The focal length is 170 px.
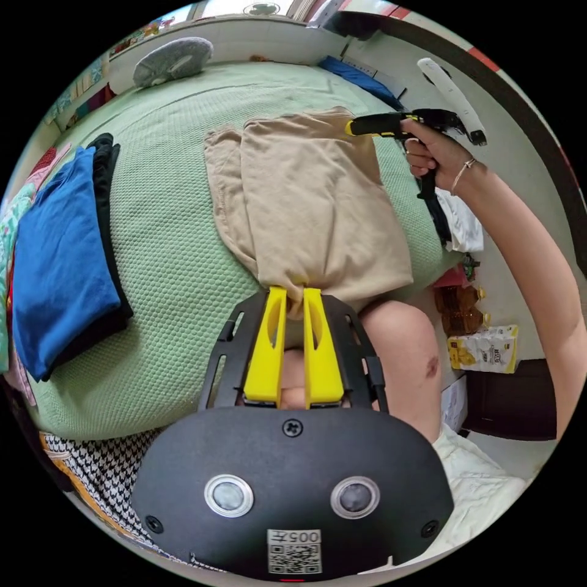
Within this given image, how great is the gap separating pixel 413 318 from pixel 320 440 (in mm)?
241

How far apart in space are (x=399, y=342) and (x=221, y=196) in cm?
32.7

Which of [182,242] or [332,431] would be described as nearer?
[332,431]

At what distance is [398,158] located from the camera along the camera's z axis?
0.348 m

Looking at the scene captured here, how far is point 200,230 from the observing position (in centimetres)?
20.6

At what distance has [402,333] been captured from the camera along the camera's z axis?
209mm

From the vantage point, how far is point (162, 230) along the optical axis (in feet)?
0.626

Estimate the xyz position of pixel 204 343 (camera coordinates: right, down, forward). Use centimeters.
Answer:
(-11.8, 6.0, 19.5)

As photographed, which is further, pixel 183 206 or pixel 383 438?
pixel 183 206

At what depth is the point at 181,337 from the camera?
189mm

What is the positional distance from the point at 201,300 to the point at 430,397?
1.192 feet

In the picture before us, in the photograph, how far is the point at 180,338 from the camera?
0.620ft

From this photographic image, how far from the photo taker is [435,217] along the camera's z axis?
337mm

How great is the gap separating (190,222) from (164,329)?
0.152 m

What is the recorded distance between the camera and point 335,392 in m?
0.064

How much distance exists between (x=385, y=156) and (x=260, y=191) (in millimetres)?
383

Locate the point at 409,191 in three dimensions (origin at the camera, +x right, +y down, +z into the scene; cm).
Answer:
(28.3, -26.5, 33.0)

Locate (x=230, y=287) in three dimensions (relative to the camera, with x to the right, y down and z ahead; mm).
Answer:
(-84, -13, 208)

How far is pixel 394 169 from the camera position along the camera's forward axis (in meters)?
0.330

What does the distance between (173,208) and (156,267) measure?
0.093 meters

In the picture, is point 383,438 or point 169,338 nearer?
point 383,438
